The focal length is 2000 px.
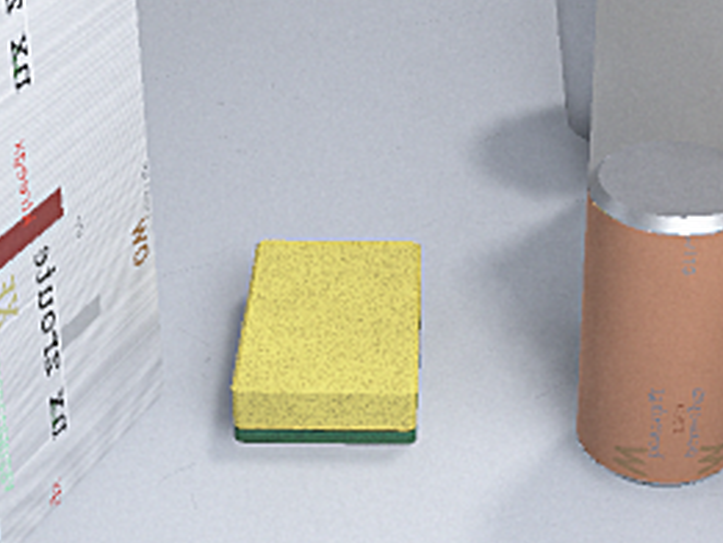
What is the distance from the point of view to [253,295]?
85.4 cm

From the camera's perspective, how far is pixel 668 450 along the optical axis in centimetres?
77.1

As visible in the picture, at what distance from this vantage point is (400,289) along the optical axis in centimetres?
85.6

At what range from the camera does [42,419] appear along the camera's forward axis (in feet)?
2.479
